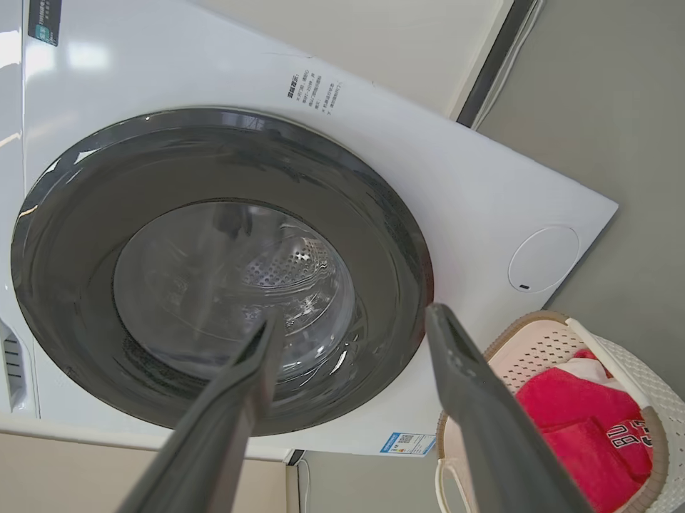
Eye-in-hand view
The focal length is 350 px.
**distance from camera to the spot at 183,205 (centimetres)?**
Roughly 40.9 cm.

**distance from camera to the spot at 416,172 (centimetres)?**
Roughly 45.2 cm.

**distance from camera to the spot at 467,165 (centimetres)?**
Roughly 46.0 cm.

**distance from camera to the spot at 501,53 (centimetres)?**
Roughly 105.9 cm.

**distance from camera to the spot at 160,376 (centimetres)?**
Roughly 52.8 cm.

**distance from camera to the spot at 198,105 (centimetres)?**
Roughly 38.0 cm.

